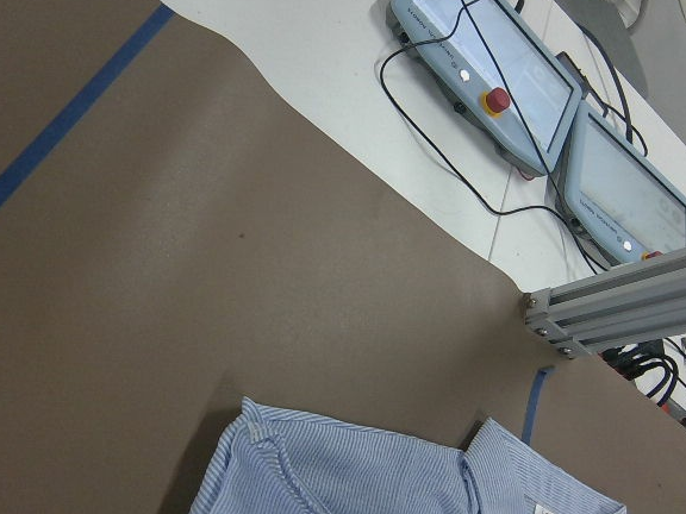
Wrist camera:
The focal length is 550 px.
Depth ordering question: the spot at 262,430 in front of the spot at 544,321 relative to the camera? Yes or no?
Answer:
yes
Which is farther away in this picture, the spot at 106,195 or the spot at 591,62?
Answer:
the spot at 591,62
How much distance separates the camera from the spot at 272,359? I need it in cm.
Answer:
33.8 cm
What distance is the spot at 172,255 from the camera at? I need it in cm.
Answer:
32.2 cm
